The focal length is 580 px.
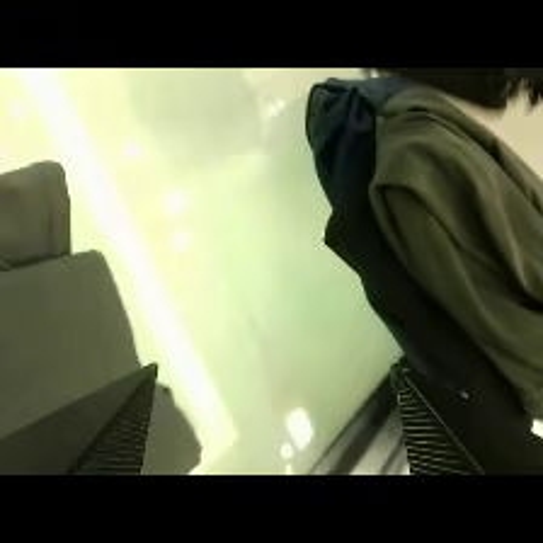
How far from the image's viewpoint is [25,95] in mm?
311

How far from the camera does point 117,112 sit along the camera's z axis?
349mm
